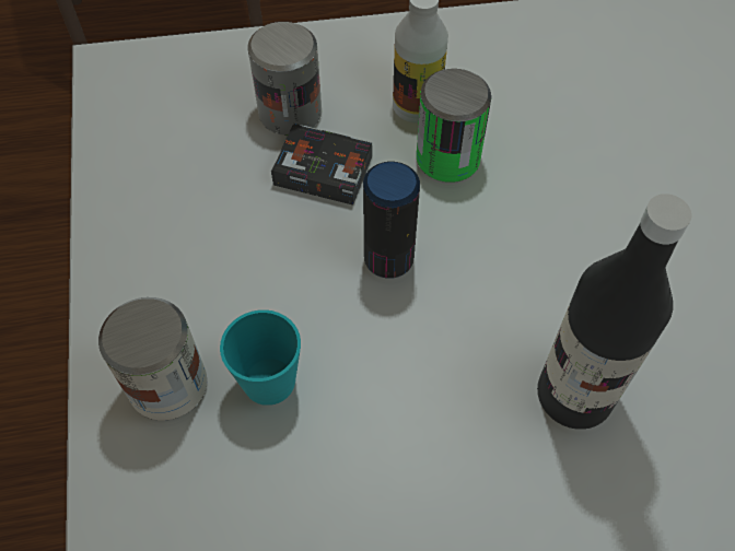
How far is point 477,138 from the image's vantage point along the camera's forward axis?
88.9 cm

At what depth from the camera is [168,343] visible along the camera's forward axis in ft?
2.355

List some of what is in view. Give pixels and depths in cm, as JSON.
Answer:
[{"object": "box", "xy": [322, 163], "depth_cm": 92.6}, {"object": "can", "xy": [286, 75], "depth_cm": 89.5}, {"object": "cup", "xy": [263, 354], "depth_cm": 82.0}]

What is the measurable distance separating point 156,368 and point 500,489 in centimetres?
32.2

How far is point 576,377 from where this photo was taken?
2.332 ft

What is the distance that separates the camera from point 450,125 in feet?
2.821

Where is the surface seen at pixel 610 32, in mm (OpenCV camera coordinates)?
(315, -315, 1073)

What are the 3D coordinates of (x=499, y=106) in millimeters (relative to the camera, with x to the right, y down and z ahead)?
(159, -204, 1006)

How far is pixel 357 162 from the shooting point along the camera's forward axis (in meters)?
0.927

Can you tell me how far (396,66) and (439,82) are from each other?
0.268 feet

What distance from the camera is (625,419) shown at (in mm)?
796

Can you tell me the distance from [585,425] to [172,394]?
1.249ft

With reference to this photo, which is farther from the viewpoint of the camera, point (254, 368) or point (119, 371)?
point (254, 368)

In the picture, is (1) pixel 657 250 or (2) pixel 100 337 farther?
(2) pixel 100 337

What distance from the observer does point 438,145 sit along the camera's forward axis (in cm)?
89.3

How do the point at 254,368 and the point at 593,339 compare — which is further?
the point at 254,368

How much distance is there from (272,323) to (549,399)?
10.51 inches

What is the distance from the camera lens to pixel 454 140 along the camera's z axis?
0.879 metres
